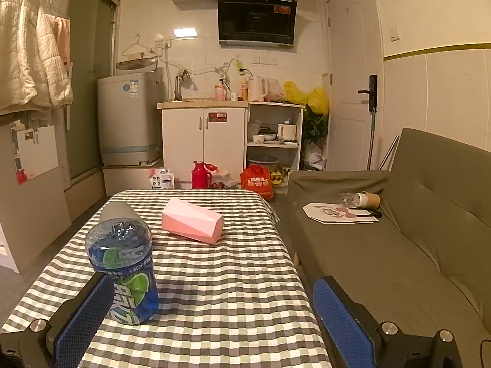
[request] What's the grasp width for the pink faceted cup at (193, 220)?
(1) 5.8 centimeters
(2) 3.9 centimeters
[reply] (1)
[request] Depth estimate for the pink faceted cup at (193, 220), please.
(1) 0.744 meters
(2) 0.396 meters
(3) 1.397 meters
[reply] (2)
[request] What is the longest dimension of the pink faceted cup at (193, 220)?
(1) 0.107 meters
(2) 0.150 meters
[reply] (1)
